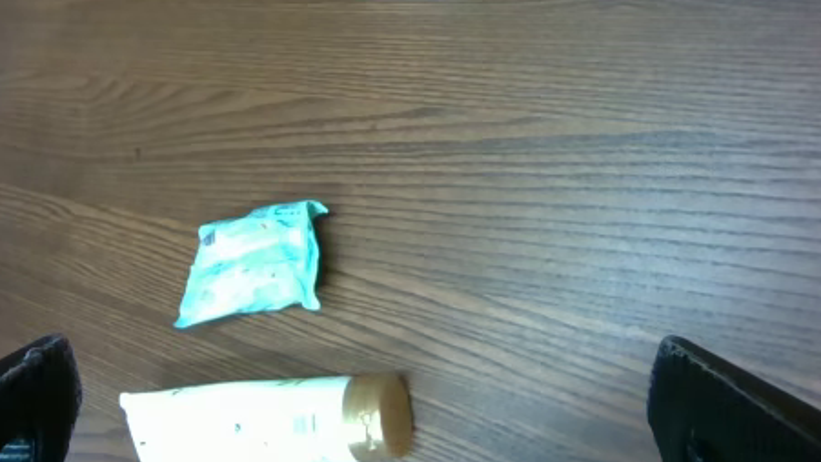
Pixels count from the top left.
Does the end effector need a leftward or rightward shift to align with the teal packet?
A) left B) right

A

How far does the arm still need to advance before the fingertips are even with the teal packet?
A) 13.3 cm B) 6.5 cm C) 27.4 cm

C

